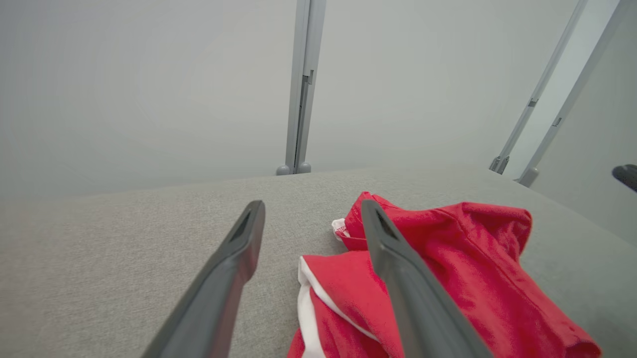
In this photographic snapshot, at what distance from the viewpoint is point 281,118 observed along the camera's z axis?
644mm

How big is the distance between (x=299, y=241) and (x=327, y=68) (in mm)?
518

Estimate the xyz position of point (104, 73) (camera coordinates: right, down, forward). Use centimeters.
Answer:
(-41.0, -22.5, 44.7)

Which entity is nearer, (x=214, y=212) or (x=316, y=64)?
(x=214, y=212)

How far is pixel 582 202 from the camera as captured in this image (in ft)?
2.834

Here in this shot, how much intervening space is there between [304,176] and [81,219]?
0.296m

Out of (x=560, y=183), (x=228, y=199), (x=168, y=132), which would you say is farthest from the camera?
(x=560, y=183)

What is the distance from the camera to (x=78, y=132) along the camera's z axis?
18.68 inches

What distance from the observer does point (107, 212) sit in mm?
282

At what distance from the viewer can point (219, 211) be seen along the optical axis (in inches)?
11.98

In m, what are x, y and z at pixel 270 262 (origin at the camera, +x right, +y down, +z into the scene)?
(-0.048, 0.071, 0.241)

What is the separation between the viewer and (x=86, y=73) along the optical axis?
0.435 m

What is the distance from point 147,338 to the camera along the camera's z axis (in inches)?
6.53

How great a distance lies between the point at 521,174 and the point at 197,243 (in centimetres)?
133.7

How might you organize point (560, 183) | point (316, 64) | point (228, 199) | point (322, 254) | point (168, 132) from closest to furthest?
point (322, 254) < point (228, 199) < point (168, 132) < point (316, 64) < point (560, 183)

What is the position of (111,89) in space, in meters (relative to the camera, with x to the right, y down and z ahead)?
(-0.410, -0.200, 0.464)

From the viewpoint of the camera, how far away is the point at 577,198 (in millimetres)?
882

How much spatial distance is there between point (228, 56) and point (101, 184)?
409 mm

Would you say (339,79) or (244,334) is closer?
(244,334)

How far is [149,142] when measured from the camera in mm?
542

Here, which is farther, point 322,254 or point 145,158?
point 145,158

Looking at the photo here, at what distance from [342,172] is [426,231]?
26.9 cm

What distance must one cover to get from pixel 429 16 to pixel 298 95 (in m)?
0.429
